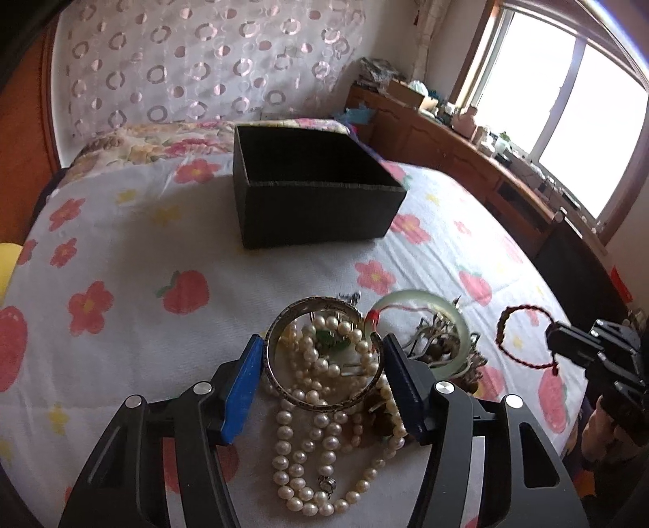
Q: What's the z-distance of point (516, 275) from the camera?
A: Around 273 millimeters.
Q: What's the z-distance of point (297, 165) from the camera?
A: Around 257 millimeters.
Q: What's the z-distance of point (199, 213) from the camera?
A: Around 194 millimeters.
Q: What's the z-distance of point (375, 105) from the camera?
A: Around 1582 millimeters.
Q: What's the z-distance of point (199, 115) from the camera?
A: Around 1420 millimeters.
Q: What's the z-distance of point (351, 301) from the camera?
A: Around 175 millimeters.
